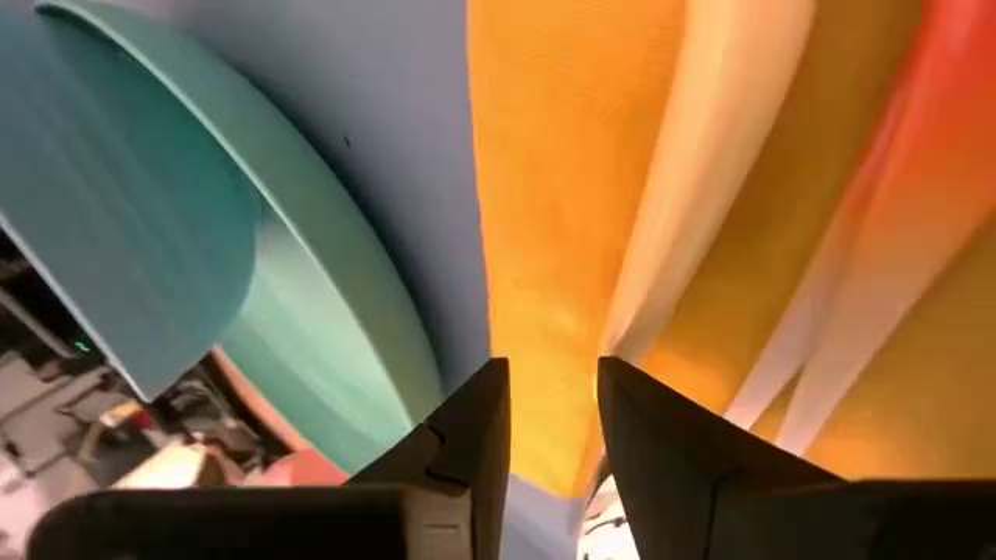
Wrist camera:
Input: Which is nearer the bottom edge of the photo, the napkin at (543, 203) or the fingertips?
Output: the fingertips
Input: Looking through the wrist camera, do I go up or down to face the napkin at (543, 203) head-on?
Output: up
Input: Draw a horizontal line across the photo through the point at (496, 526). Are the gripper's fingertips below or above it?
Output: above
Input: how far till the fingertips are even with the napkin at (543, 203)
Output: roughly 1.9 cm
